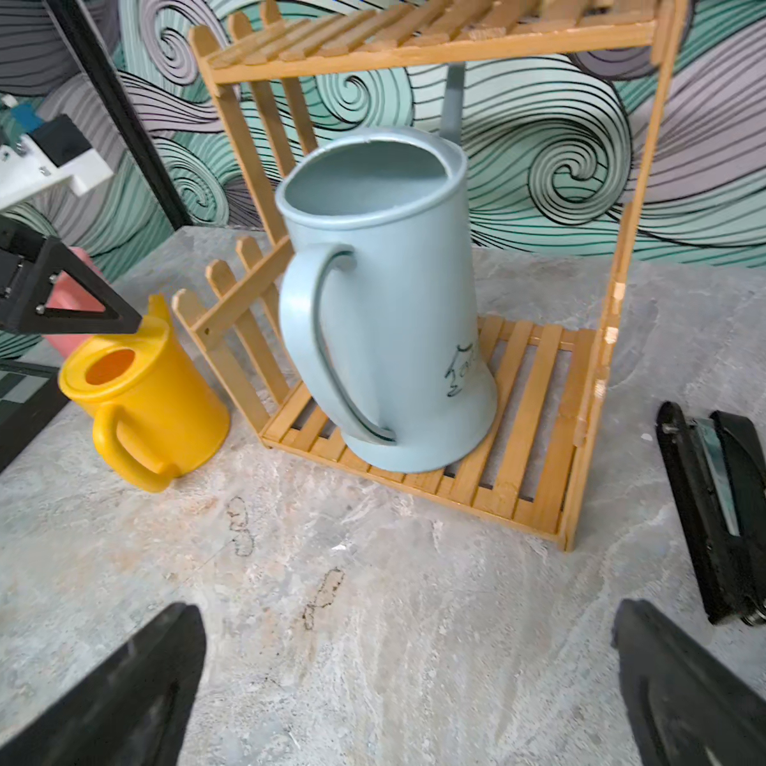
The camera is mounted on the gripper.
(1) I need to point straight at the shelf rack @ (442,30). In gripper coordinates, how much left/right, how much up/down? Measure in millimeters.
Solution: Right: 20 mm, then up: 141 mm
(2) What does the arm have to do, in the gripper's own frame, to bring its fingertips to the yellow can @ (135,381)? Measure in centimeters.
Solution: Left: 21.7 cm, then down: 7.0 cm, then forward: 24.6 cm
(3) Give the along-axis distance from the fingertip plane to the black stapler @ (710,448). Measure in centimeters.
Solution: 20.8 cm
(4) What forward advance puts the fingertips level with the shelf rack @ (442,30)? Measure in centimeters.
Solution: 22.2 cm
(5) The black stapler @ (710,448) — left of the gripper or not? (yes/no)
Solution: No
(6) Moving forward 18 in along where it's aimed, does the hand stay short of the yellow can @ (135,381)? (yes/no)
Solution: No
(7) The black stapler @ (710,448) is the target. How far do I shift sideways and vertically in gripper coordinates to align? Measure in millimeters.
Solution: Right: 232 mm, then down: 102 mm
